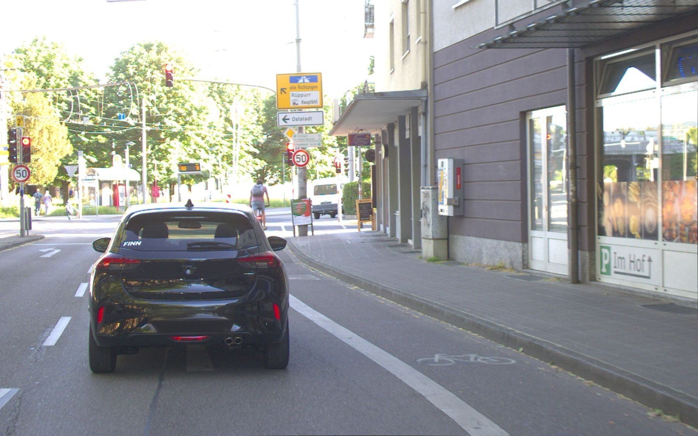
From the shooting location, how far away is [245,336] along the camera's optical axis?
9.96 m

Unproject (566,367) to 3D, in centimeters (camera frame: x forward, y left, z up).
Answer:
(1091, -193, -134)

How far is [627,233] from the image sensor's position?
1585cm

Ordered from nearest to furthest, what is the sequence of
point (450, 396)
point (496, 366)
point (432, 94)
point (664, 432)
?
point (664, 432)
point (450, 396)
point (496, 366)
point (432, 94)

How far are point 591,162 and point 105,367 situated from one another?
28.5 ft

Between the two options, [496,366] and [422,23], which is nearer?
[496,366]

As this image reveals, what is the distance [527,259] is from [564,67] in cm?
328

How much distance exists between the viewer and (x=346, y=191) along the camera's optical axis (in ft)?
226

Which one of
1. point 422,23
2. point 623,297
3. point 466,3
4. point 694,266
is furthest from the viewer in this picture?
point 422,23

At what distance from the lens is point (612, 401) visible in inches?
368

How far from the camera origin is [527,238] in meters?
19.5

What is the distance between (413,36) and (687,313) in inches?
692

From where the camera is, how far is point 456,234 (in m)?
23.3

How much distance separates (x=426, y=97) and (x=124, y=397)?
15758 millimetres

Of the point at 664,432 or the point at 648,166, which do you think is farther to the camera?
the point at 648,166

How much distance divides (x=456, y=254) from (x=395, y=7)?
14.4 metres

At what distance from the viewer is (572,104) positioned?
17.4 m

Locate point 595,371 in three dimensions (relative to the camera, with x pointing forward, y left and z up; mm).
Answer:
(10234, -2045, -1292)

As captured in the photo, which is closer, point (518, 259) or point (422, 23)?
point (518, 259)

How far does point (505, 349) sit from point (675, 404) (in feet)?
13.2

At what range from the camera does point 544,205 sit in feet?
62.6

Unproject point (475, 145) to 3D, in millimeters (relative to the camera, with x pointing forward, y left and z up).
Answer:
(22230, -2293, 1209)

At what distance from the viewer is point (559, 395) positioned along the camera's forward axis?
9.58m
